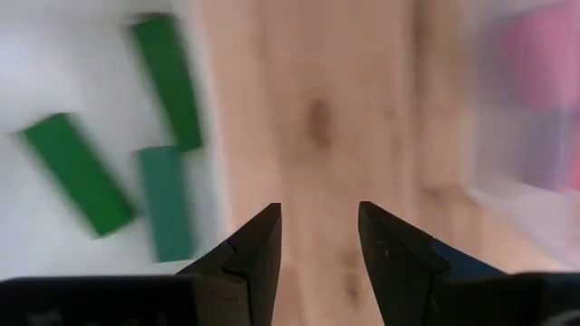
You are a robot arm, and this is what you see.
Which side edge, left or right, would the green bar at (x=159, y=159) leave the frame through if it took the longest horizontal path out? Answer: right
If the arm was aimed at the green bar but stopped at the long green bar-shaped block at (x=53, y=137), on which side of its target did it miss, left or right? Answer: left
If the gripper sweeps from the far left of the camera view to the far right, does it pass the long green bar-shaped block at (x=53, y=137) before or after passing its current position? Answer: before
